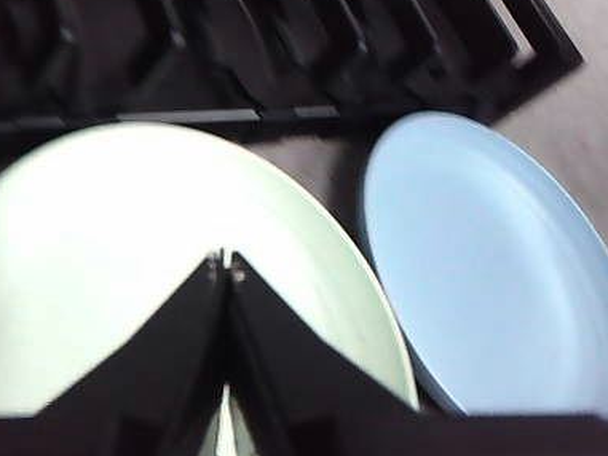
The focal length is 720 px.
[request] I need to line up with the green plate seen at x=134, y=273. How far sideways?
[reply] left by 38 millimeters
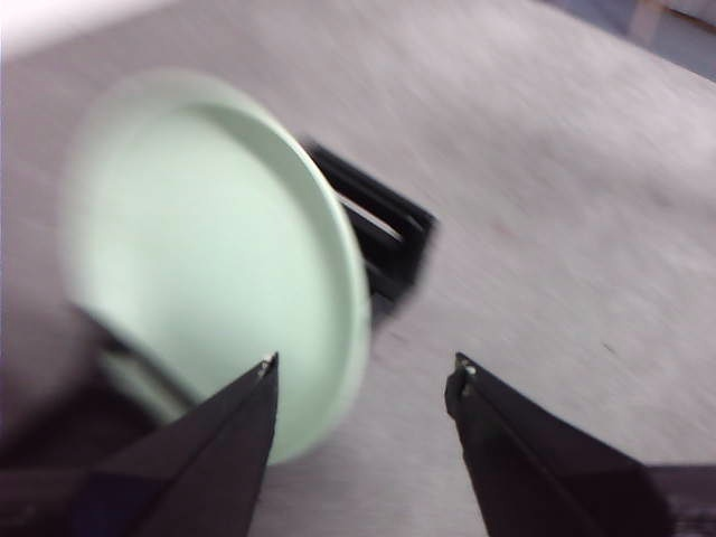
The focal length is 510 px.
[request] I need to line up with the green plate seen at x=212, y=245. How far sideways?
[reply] left by 90 millimeters
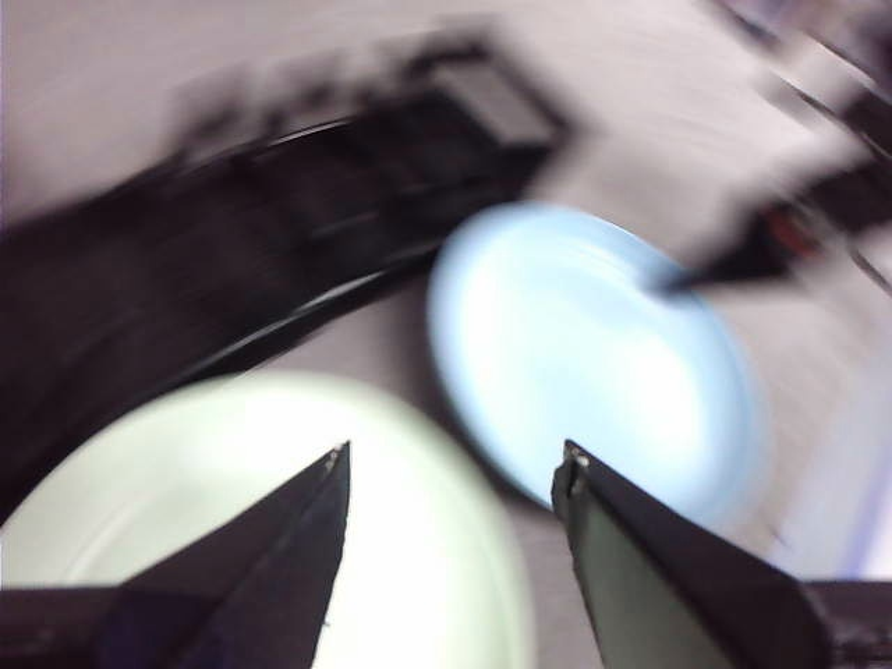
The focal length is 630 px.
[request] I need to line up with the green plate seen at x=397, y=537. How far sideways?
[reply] left by 27 millimeters
